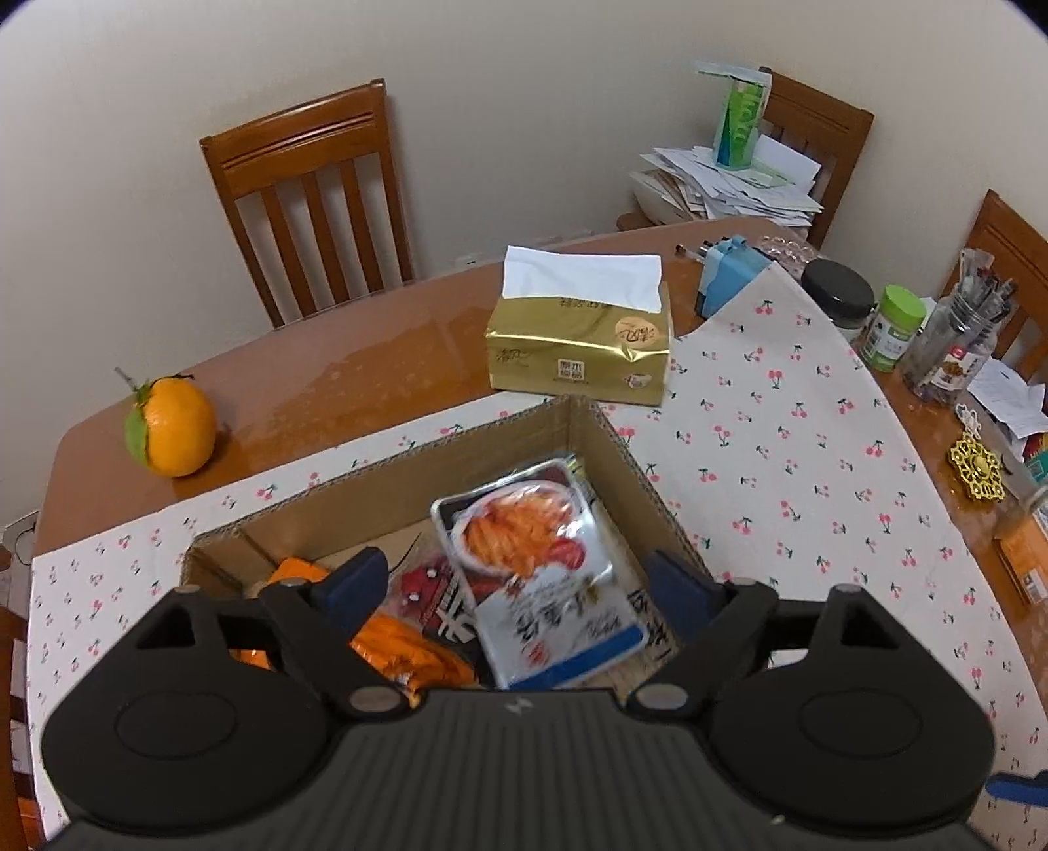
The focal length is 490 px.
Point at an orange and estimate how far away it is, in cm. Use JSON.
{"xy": [169, 427], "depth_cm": 30.6}
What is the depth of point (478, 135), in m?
0.95
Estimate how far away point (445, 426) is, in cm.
36.5
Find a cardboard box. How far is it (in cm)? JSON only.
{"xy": [380, 503], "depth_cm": 27.6}
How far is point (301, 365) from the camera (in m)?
0.42
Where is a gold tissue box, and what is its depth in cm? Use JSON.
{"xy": [595, 349], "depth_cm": 32.9}
